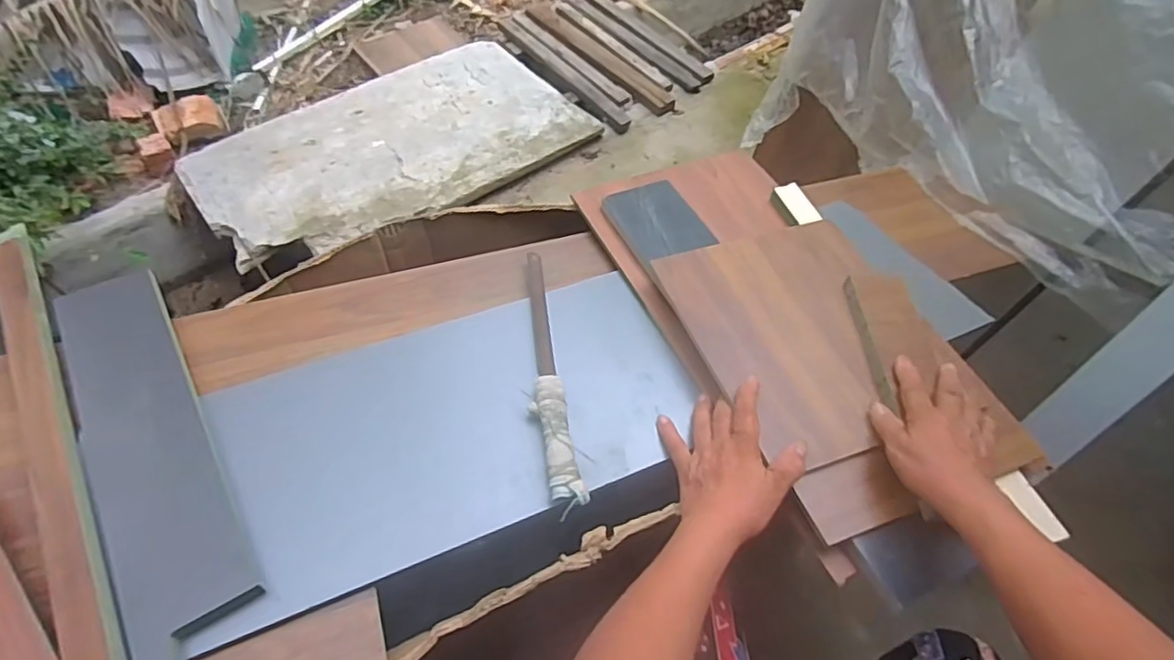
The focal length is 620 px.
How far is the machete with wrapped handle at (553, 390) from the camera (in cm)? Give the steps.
Endpoints: (526, 256), (577, 505)
True span ≈ 25.5 cm
Span in pixels = √((577 − 526)² + (505 − 256)²) = 254 px
Depth = focal length × true span / span in pixels = 620 × 25.5 / 254 = 62.2 cm
